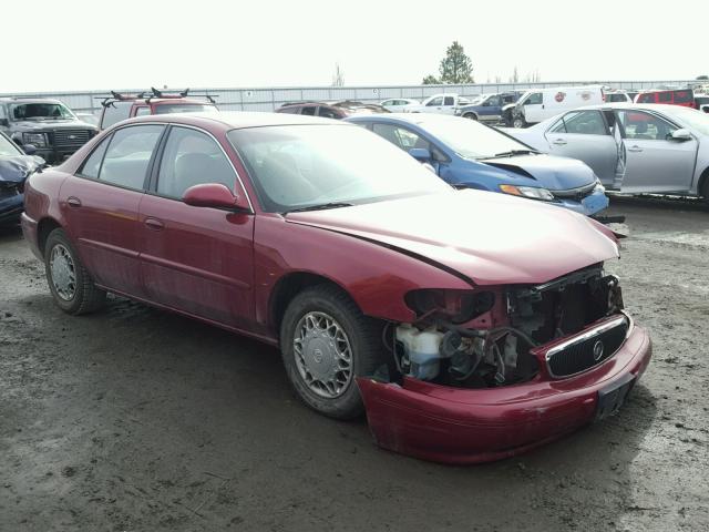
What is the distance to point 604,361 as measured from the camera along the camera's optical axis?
3.63 m

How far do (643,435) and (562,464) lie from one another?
534 mm

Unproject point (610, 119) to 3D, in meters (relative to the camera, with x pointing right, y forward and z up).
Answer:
(3.89, 11.20, 2.22)

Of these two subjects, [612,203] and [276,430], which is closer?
[276,430]

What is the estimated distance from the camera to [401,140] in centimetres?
878

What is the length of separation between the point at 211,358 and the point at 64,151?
1430cm

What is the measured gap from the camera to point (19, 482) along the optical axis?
3.36m

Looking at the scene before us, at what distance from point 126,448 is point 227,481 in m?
0.66

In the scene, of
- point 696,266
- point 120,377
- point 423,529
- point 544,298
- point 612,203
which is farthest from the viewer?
point 612,203

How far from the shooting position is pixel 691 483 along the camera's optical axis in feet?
10.4

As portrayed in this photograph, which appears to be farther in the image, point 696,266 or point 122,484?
point 696,266

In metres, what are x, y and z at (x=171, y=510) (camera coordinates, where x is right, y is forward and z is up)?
(-0.77, 3.10, -1.02)

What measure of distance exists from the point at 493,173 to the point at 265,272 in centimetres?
462

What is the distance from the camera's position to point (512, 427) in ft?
10.4

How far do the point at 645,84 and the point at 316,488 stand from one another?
2168 inches

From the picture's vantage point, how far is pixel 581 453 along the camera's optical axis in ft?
11.4

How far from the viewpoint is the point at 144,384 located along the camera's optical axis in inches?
177

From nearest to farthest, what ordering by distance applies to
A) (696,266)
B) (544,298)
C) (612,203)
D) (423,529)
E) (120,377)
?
(423,529), (544,298), (120,377), (696,266), (612,203)

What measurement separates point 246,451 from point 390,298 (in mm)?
1035

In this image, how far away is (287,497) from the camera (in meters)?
3.18

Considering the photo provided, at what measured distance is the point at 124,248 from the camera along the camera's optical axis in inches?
200

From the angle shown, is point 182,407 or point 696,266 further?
point 696,266

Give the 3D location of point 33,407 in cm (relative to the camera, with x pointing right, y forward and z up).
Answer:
(-183, 422, -81)
